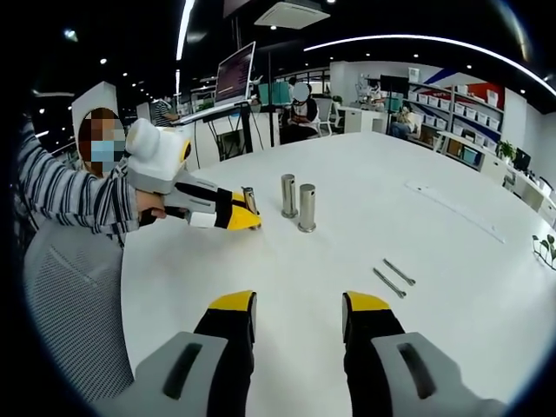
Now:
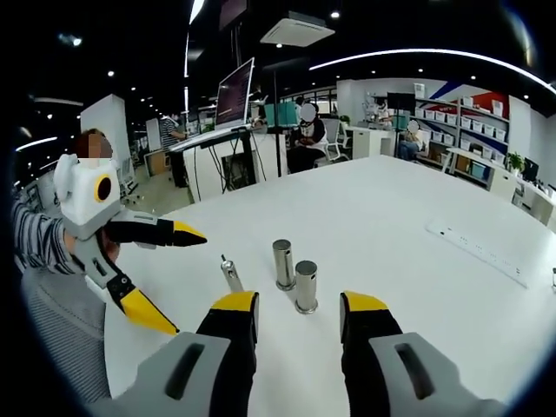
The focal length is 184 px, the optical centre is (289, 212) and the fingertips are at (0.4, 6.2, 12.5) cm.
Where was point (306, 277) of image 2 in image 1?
[306, 193]
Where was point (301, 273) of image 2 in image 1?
[303, 190]
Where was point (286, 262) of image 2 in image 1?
[290, 192]
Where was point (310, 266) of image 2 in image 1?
[310, 186]
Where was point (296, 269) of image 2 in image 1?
[299, 192]
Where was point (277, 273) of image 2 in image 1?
[283, 205]
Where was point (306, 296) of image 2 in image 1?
[306, 215]
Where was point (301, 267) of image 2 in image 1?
[303, 187]
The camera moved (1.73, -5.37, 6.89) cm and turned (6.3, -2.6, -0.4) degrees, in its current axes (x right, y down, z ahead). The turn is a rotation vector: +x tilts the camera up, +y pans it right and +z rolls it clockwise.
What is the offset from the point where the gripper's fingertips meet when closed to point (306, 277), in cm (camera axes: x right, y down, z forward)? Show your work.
In image 1: (306, 193)
Lens distortion: small
With the camera's turn undone = (306, 193) rotated by (-6.3, 2.6, 0.4) degrees = (314, 213)
Disparity in y = 213 - 277 = -64 px
Pixels from centre = 213 - 212 = 1 px
Depth = (focal length × move down - pixels from centre × move ahead) / disparity = (184 × (-5.37) - 1 × 6.89) / (-64) = (-988.08 - 6.89) / (-64) = -994.97 / (-64) = 15.5 cm
Right of the camera ≈ 1.5 cm
Down from the camera ≈ 5.8 cm
Offset = (right, down, depth) - fingertips = (1.5, 5.8, 15.5) - (0.4, 6.2, 12.5) = (1.1, -0.4, 3.0) cm
Would closing now pinch that exact spot? no
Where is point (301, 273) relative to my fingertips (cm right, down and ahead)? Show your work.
In image 1: (303, 190)
Lens distortion: small
With the camera's turn undone = (303, 190) rotated by (-6.3, 2.6, 0.4) degrees = (311, 210)
Disparity in y = 210 - 273 = -63 px
Pixels from centre = 210 - 212 = -2 px
Depth = (focal length × move down - pixels from centre × move ahead) / disparity = (184 × (-5.37) - (-2) × 6.89) / (-63) = (-988.08 - (-13.78)) / (-63) = -974.3 / (-63) = 15.5 cm
Right of the camera ≈ 1.1 cm
Down from the camera ≈ 5.3 cm
Offset = (right, down, depth) - fingertips = (1.1, 5.3, 15.5) - (0.4, 6.2, 12.5) = (0.7, -0.9, 3.0) cm
Would closing now pinch that exact spot? no
